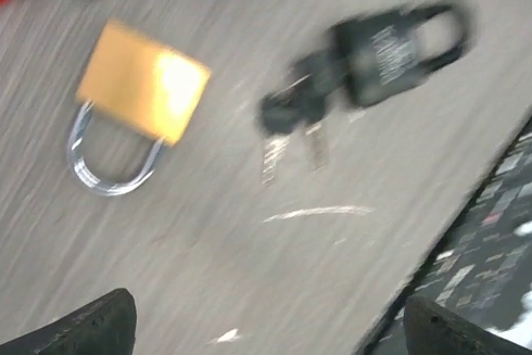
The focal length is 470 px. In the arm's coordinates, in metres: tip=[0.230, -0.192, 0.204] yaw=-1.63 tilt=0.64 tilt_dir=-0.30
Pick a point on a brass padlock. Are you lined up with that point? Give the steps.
Brass padlock: pixel (141, 86)
Where the gripper would land, going straight down: (221, 205)
Error right in the image ≈ -0.049 m
Error up in the image ≈ 0.078 m
Image right, in the arm's axes = (cos(yaw), sin(yaw)) = (cos(-1.63), sin(-1.63)) = (-0.059, -0.998)
Image up, in the arm's axes = (-sin(yaw), cos(yaw)) = (0.998, -0.059)
Move = error right × image right + error up × image up = -0.049 × (-0.059, -0.998) + 0.078 × (0.998, -0.059) = (0.081, 0.044) m
Target = tip + move = (0.230, -0.192) + (0.081, 0.044) = (0.311, -0.148) m
Length of the move = √(0.081² + 0.044²) = 0.092 m
Lined up (within 0.02 m)? 0.092 ≥ 0.02, so no
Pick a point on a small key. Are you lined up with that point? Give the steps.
Small key: pixel (279, 111)
Where the gripper would land, going straight down: (221, 205)
Error right in the image ≈ 0.039 m
Error up in the image ≈ 0.064 m
Image right, in the arm's axes = (cos(yaw), sin(yaw)) = (cos(-1.63), sin(-1.63)) = (-0.059, -0.998)
Image up, in the arm's axes = (-sin(yaw), cos(yaw)) = (0.998, -0.059)
Move = error right × image right + error up × image up = 0.039 × (-0.059, -0.998) + 0.064 × (0.998, -0.059) = (0.062, -0.043) m
Target = tip + move = (0.230, -0.192) + (0.062, -0.043) = (0.292, -0.235) m
Length of the move = √(0.062² + (-0.043)²) = 0.075 m
Lined up (within 0.02 m)? 0.075 ≥ 0.02, so no
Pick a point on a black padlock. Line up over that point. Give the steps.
Black padlock: pixel (388, 67)
Where the gripper would land, going straight down: (221, 205)
Error right in the image ≈ 0.107 m
Error up in the image ≈ 0.091 m
Image right, in the arm's axes = (cos(yaw), sin(yaw)) = (cos(-1.63), sin(-1.63)) = (-0.059, -0.998)
Image up, in the arm's axes = (-sin(yaw), cos(yaw)) = (0.998, -0.059)
Move = error right × image right + error up × image up = 0.107 × (-0.059, -0.998) + 0.091 × (0.998, -0.059) = (0.085, -0.112) m
Target = tip + move = (0.230, -0.192) + (0.085, -0.112) = (0.315, -0.304) m
Length of the move = √(0.085² + (-0.112)²) = 0.141 m
Lined up to begin with (within 0.02 m)? 0.141 ≥ 0.02, so no
